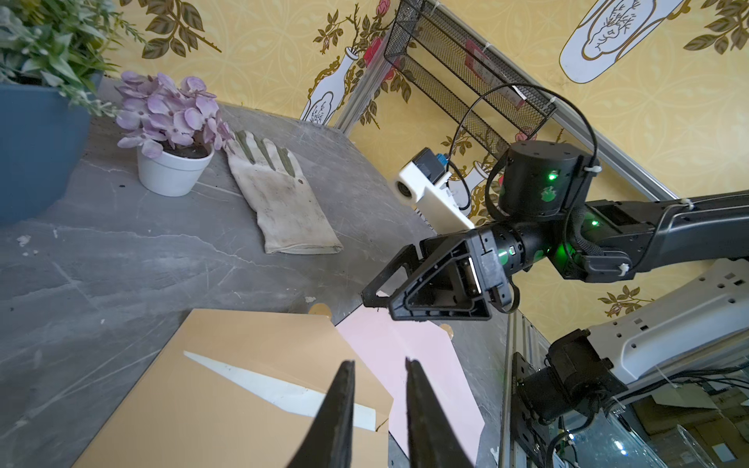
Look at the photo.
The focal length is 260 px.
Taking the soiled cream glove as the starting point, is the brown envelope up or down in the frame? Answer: down
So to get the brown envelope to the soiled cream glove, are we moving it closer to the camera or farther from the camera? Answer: farther
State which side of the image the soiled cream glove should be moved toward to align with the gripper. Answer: right
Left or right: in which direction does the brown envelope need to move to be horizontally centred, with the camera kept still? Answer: right
